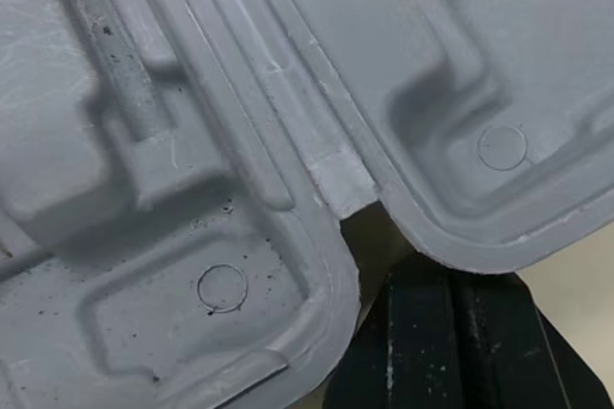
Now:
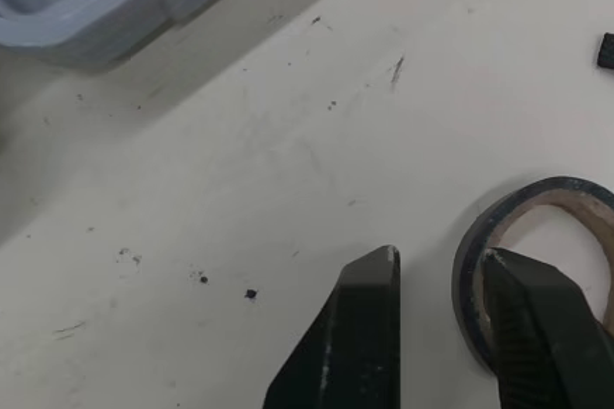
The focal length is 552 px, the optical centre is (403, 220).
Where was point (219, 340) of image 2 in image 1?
out of view
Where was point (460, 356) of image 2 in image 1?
out of view
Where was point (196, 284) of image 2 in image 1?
out of view
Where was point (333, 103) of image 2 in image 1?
out of view
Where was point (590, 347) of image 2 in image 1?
on the gripper
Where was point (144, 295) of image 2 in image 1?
out of view
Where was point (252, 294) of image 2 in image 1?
out of view
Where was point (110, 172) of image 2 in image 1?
out of view
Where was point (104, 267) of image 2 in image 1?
out of view
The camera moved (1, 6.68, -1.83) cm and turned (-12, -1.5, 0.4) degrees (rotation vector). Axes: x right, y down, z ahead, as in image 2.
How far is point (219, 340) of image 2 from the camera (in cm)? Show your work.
In image 1: out of view, so can't triangulate
Depth by eye ~ 10.8 cm
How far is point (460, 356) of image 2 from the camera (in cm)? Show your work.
In image 1: out of view, so can't triangulate
Depth by eye ~ 11.1 cm
